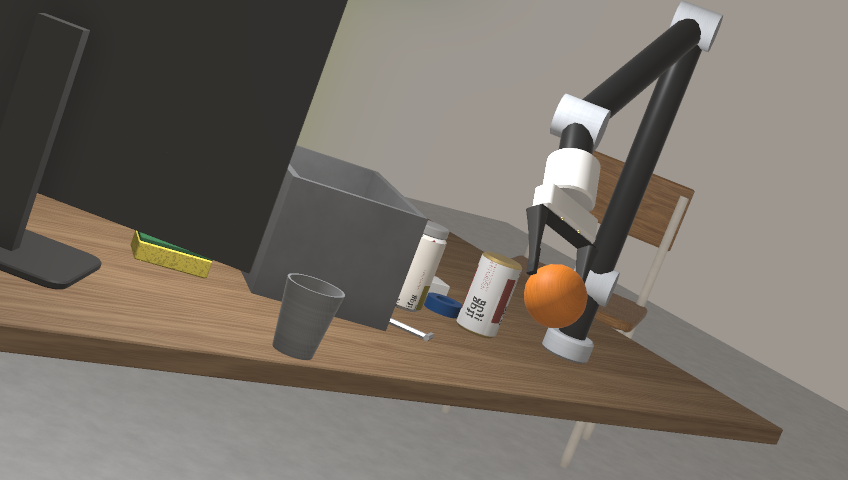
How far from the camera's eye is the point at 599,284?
2.070 meters

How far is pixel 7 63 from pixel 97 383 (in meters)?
1.663

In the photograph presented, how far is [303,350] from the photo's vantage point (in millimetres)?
1560

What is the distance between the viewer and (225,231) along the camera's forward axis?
5.021ft

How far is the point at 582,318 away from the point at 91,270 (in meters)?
0.834

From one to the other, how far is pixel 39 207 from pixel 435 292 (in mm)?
668

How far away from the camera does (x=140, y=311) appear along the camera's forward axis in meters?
1.516

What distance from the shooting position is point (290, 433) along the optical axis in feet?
10.543

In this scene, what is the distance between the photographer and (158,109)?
4.964 ft

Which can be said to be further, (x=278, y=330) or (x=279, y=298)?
(x=279, y=298)

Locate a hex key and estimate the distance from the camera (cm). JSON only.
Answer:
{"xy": [411, 330], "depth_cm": 187.9}

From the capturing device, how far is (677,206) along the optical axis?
4.000 m

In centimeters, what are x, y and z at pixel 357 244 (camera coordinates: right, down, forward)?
(-9.1, 0.6, 179.6)

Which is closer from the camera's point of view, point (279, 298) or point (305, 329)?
point (305, 329)

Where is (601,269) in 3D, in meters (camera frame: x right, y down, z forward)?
(0.280, 0.047, 2.073)

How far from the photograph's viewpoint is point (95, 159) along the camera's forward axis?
1526mm

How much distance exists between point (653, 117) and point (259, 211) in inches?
29.57
